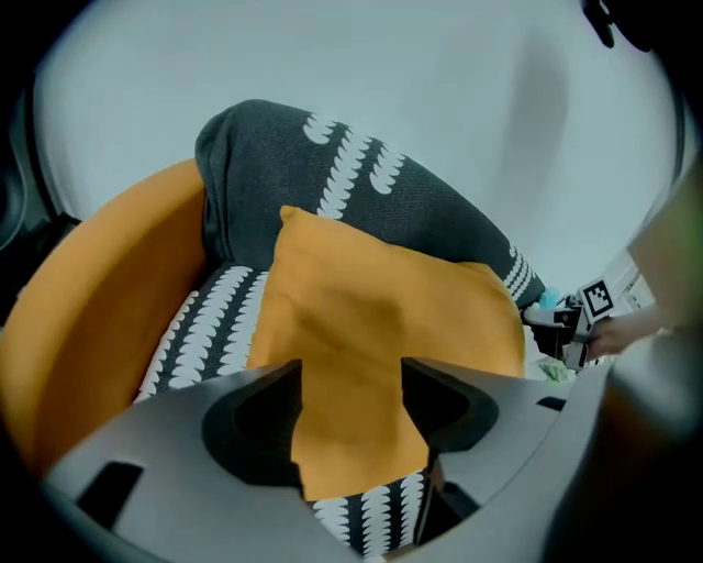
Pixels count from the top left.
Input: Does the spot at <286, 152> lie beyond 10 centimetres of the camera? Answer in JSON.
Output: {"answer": true}
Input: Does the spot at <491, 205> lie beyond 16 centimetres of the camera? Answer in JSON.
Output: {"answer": true}
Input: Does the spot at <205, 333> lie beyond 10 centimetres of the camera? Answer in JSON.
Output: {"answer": true}
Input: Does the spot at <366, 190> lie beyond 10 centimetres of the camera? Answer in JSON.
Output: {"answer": true}
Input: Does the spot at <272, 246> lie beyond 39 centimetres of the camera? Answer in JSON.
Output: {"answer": false}
